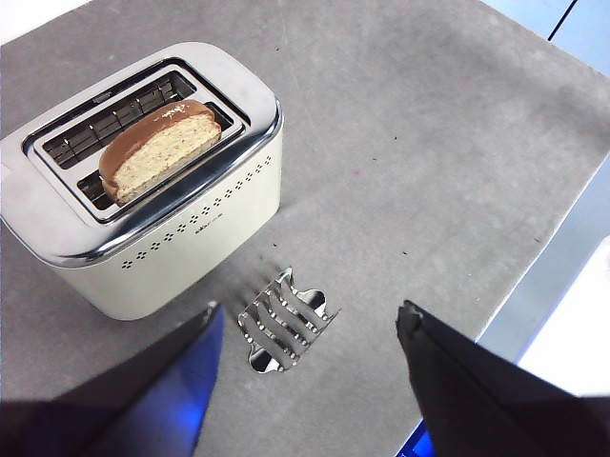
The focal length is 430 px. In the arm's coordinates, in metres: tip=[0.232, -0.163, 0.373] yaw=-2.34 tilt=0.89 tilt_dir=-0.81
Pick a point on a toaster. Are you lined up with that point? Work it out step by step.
Toaster: pixel (191, 227)
Where the gripper would land, going straight down: (297, 433)
Gap right in the image: about -0.101 m
Gap up in the image: about 0.157 m
Image right, in the arm's axes = (cos(yaw), sin(yaw)) = (cos(-2.34), sin(-2.34)) = (-0.696, -0.718)
Image up, in the arm's axes = (-sin(yaw), cos(yaw)) = (0.718, -0.696)
Move = gap right * image right + gap up * image up = -0.101 * (-0.696, -0.718) + 0.157 * (0.718, -0.696) = (0.183, -0.037) m
Target = tip + move = (0.232, -0.163) + (0.183, -0.037) = (0.415, -0.200) m
Length of the move = sqrt(0.183^2 + (-0.037)^2) = 0.187 m
Lined up (within 0.02 m)? 0.187 >= 0.02, so no
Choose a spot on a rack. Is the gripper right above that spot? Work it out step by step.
Rack: pixel (282, 319)
Where the gripper would land, going straight down: (297, 433)
Gap right in the image: about -0.019 m
Gap up in the image: about 0.118 m
Image right, in the arm's axes = (cos(yaw), sin(yaw)) = (cos(-2.34), sin(-2.34)) = (-0.696, -0.718)
Image up, in the arm's axes = (-sin(yaw), cos(yaw)) = (0.718, -0.696)
Move = gap right * image right + gap up * image up = -0.019 * (-0.696, -0.718) + 0.118 * (0.718, -0.696) = (0.098, -0.068) m
Target = tip + move = (0.232, -0.163) + (0.098, -0.068) = (0.330, -0.231) m
Length of the move = sqrt(0.098^2 + (-0.068)^2) = 0.119 m
Lined up (within 0.02 m)? 0.119 >= 0.02, so no
